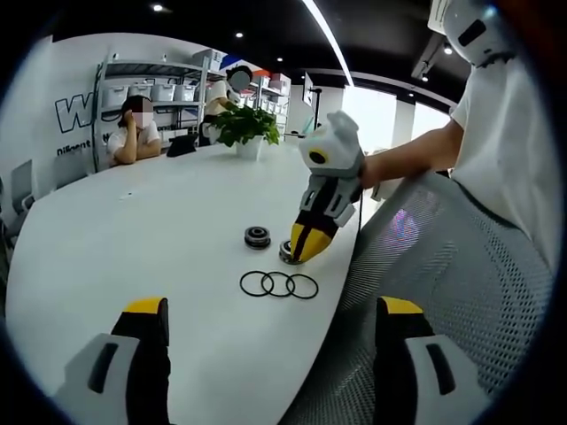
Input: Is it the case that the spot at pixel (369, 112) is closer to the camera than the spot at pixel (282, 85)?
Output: no
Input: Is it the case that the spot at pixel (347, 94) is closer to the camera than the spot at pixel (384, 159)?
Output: no
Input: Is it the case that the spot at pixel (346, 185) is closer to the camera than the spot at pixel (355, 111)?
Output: yes
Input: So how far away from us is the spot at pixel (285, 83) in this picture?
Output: 4.00 m
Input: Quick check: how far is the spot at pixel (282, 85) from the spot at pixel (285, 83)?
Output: 0.24 m
